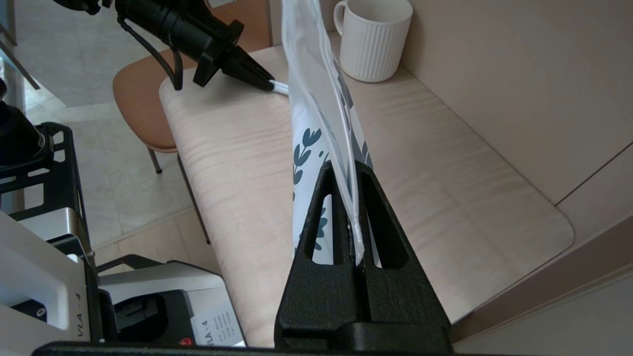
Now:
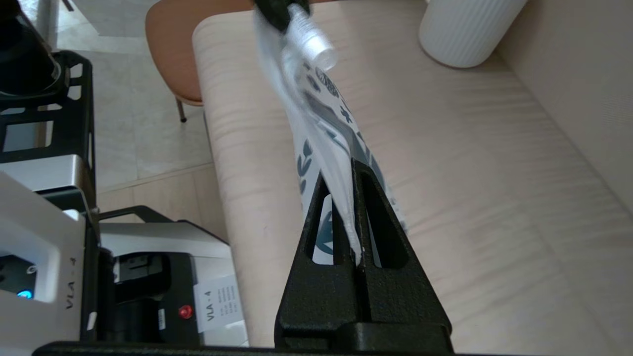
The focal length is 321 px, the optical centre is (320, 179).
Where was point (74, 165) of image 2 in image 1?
[68, 216]
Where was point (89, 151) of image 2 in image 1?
[79, 204]
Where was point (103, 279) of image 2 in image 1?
[105, 314]
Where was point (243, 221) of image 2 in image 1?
[218, 223]
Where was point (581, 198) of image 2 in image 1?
[477, 162]
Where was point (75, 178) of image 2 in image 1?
[71, 227]
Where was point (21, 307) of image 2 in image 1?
[43, 330]
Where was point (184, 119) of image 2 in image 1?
[159, 171]
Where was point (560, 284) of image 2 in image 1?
[466, 226]
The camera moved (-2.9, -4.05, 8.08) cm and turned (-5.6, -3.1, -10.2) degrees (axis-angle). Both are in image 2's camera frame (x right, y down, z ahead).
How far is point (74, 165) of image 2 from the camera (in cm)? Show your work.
Same point in image 1: (68, 216)
Lens distortion: small
With the camera's turn undone = (68, 216) rotated by (5.6, 3.1, 10.2) degrees = (95, 142)
Shift in y = 142 - 165 = -23 px
Pixels from centre = 142 - 179 = -37 px
Depth = (focal length * move down - pixels from centre * move ahead) / shift = (321 * (-4.05) - (-37) * 8.08) / (-23) = (-1300.05 - (-298.96)) / (-23) = -1001.09 / (-23) = 43.5 cm
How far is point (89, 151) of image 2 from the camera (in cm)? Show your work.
Same point in image 1: (79, 204)
Lens distortion: small
With the camera's turn undone = (79, 204) rotated by (5.6, 3.1, 10.2) degrees = (106, 132)
Shift in y = 132 - 151 = -19 px
Pixels from centre = 132 - 179 = -47 px
Depth = (focal length * move down - pixels from centre * move ahead) / shift = (321 * (-4.05) - (-47) * 8.08) / (-19) = (-1300.05 - (-379.76)) / (-19) = -920.29 / (-19) = 48.4 cm
